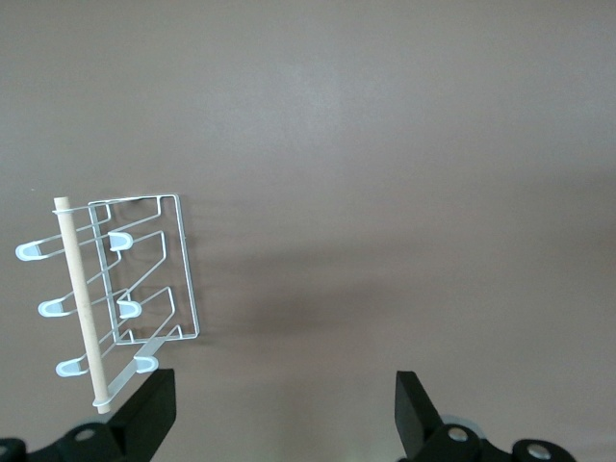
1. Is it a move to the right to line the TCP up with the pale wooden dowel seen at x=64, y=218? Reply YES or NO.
NO.
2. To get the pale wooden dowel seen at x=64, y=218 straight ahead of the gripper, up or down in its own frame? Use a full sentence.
For pointing at the pale wooden dowel seen at x=64, y=218, the required vertical shift in gripper coordinates is up.
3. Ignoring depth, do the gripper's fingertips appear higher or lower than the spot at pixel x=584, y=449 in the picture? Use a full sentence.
In the picture, the gripper's fingertips appear higher than the spot at pixel x=584, y=449.
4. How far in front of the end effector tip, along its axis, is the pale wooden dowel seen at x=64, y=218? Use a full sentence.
The fingertips would draw level with the pale wooden dowel seen at x=64, y=218 after a forward move of 9.3 in.
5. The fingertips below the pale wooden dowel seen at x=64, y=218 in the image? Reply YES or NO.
YES.
